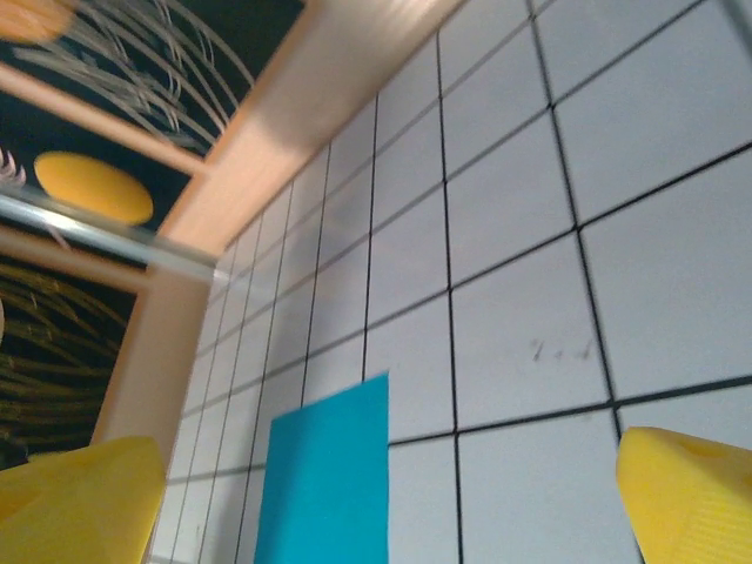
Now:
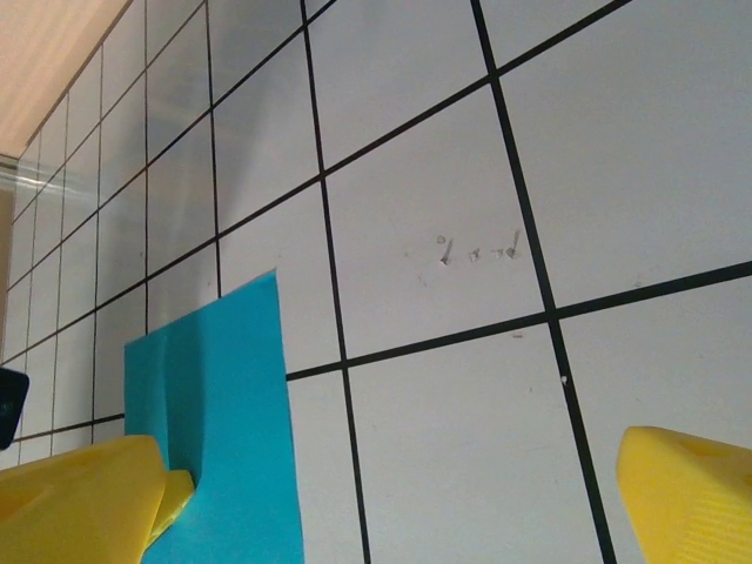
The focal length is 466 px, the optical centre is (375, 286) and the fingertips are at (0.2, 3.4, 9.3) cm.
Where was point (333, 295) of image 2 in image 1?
[451, 378]
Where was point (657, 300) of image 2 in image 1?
[689, 397]
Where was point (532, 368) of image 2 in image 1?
[596, 443]
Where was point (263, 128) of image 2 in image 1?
[408, 249]
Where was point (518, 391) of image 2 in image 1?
[585, 461]
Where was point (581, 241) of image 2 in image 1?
[636, 350]
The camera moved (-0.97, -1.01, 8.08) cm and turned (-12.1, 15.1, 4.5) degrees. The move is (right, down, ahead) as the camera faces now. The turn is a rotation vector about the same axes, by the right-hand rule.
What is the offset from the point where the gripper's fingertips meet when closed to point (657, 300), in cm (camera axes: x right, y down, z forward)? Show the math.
Match in image 1: (689, 397)
Lens distortion: small
Without the rotation = (689, 397) rotated by (12.1, -15.1, -4.5) degrees = (533, 272)
Shift in x = 533 - 657 = -124 px
Pixels from centre = 533 - 375 = 158 px
Depth = (focal length · move right - pixels from centre · move ahead) / shift = (466 · (-0.97) - 158 · 8.08) / (-124) = (-452.02 - 1276.64) / (-124) = -1728.66 / (-124) = 13.9 cm
Right of the camera = (x - centre x) · depth / focal length = (657 - 375) · 13.9 / 466 = 8.4 cm
Down from the camera = (y - centre y) · depth / focal length = (300 - 286) · 13.9 / 466 = 0.4 cm
Offset = (right, down, depth) - fingertips = (8.4, 0.4, 13.9) - (0.2, 3.4, 9.3) = (8.2, -3.0, 4.6) cm
Between the fingers? no
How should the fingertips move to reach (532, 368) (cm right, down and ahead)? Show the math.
Match in image 1: (596, 443)
Lens distortion: small
Without the rotation = (596, 443) rotated by (12.1, -15.1, -4.5) degrees = (460, 320)
Shift in x = 460 - 532 = -72 px
Pixels from centre = 460 - 375 = 85 px
Depth = (focal length · move right - pixels from centre · move ahead) / shift = (466 · (-0.97) - 85 · 8.08) / (-72) = (-452.02 - 686.8) / (-72) = -1138.82 / (-72) = 15.8 cm
Right of the camera = (x - centre x) · depth / focal length = (532 - 375) · 15.8 / 466 = 5.3 cm
Down from the camera = (y - centre y) · depth / focal length = (368 - 286) · 15.8 / 466 = 2.8 cm
Offset = (right, down, depth) - fingertips = (5.3, 2.8, 15.8) - (0.2, 3.4, 9.3) = (5.1, -0.6, 6.5) cm
Between the fingers? no
